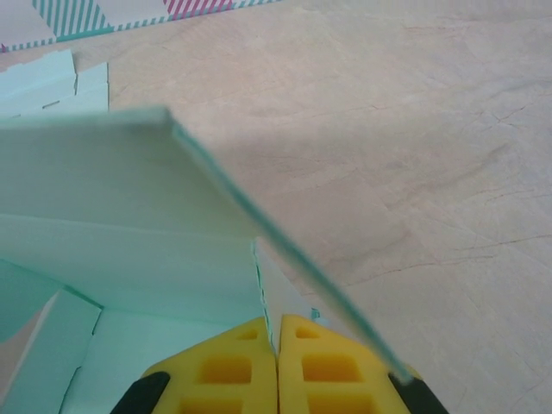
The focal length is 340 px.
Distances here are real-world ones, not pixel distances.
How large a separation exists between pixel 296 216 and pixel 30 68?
0.389 meters

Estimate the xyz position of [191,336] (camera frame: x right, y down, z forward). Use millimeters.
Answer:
(-47, 75, 198)

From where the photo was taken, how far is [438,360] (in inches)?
6.71

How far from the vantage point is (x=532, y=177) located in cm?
21.3

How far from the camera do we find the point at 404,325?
182mm

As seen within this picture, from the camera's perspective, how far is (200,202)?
82mm

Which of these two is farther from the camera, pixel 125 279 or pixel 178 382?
pixel 125 279

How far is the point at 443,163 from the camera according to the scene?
0.231 m

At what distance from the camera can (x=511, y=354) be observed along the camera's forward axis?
0.543ft

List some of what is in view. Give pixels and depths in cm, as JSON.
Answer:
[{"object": "larger panel", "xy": [130, 224], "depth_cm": 10.1}]

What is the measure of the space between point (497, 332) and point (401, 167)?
115mm

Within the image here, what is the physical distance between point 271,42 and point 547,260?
0.980 feet

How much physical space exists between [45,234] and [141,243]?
40 mm

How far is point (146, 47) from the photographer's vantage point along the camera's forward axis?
39.3 cm

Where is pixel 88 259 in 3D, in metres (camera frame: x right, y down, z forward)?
(-0.076, 0.021, 0.139)

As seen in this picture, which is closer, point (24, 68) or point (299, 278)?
point (299, 278)

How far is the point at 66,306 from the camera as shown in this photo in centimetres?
18.9

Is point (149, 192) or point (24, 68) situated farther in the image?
point (24, 68)
